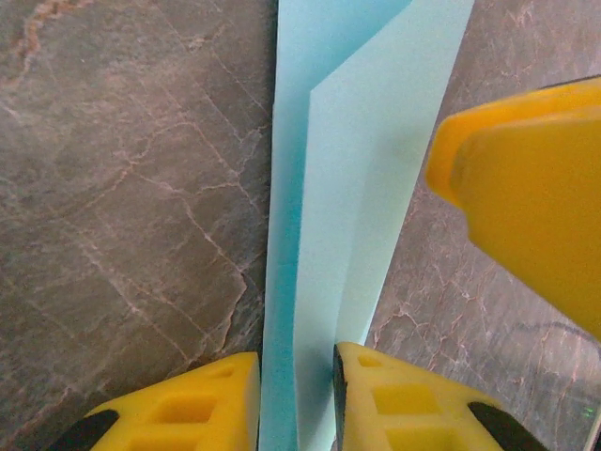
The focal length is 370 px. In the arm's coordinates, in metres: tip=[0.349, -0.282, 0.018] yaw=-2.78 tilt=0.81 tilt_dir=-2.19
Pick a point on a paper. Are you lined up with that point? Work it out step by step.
Paper: at (349, 150)
Where the gripper would land if lowered straight down: (291, 358)
Error right in the picture: about 0.018 m
Error up in the picture: about 0.055 m
Picture right, in the arm's axes = (cos(yaw), sin(yaw)) = (cos(-2.78), sin(-2.78)) = (-0.935, -0.354)
Picture up, in the arm's axes = (-sin(yaw), cos(yaw)) = (0.354, -0.935)
Move = error right * picture right + error up * picture up = 0.018 * (-0.935, -0.354) + 0.055 * (0.354, -0.935) = (0.003, -0.058) m
Goal = tip + move = (0.349, -0.282) + (0.003, -0.058) = (0.352, -0.340) m
Distance to move = sqrt(0.003^2 + (-0.058)^2) = 0.058 m
Lined up (within 0.02 m)? 0.058 >= 0.02, so no
